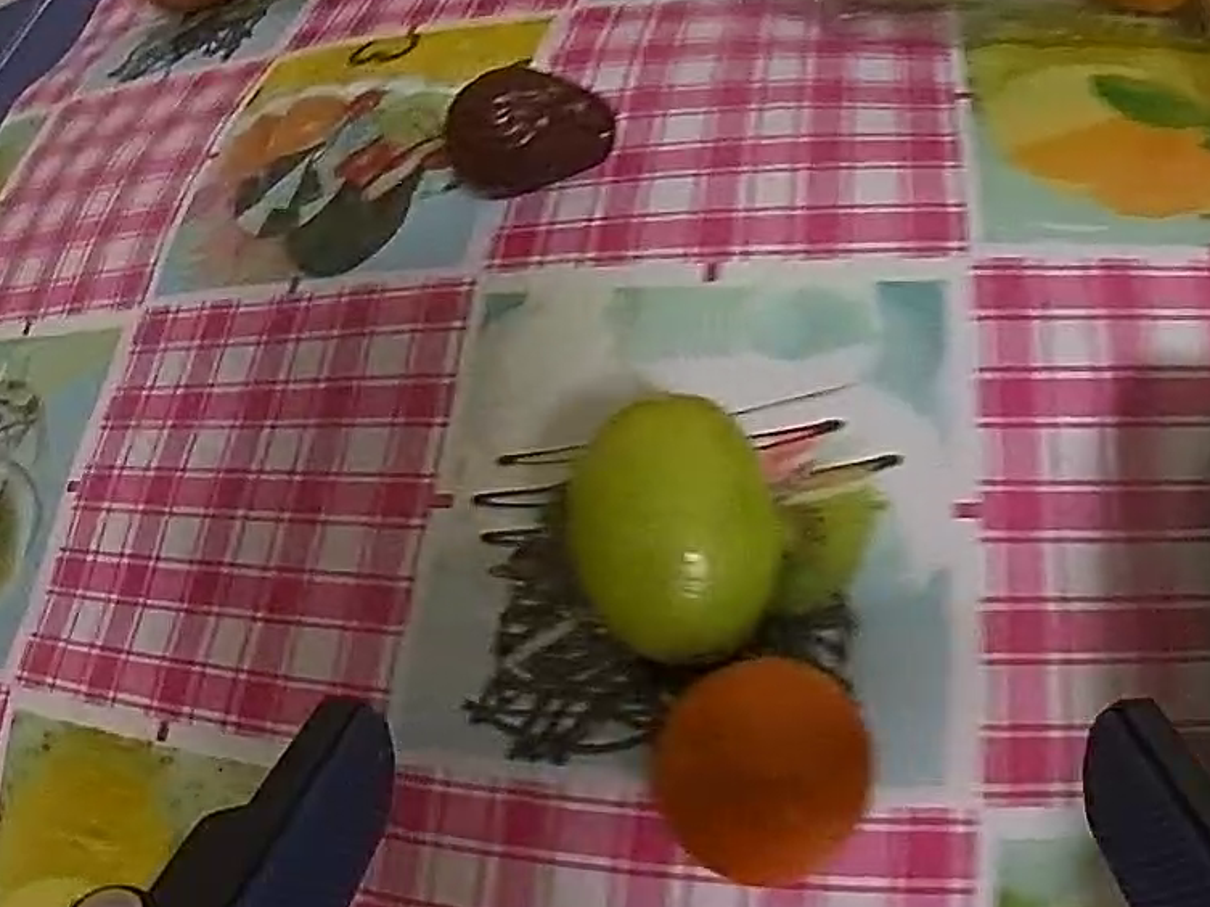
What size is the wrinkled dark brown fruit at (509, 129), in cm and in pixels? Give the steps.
Actual size: about 4.3 cm
Edges: (445, 148), (606, 102)
Apparent size = sqrt((606 - 445)^2 + (148 - 102)^2) = 167 px
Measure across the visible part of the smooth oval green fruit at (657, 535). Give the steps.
Actual size: about 3.8 cm
Edges: (574, 564), (772, 497)
Apparent size = sqrt((772 - 574)^2 + (564 - 497)^2) = 209 px
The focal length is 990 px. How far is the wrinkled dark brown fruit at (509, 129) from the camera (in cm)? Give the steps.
Distance from the camera = focal length * actual size / apparent size = 990 * 4.3 / 167 = 25.5 cm
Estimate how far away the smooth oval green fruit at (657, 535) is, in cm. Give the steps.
Distance from the camera = focal length * actual size / apparent size = 990 * 3.8 / 209 = 18.0 cm
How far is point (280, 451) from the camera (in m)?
0.233
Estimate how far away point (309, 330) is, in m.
0.248
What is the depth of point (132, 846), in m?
0.185
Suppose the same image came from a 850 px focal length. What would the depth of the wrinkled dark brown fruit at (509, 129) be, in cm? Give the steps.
Distance from the camera = focal length * actual size / apparent size = 850 * 4.3 / 167 = 21.9 cm
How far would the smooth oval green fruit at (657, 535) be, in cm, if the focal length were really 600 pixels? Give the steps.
Distance from the camera = focal length * actual size / apparent size = 600 * 3.8 / 209 = 10.9 cm
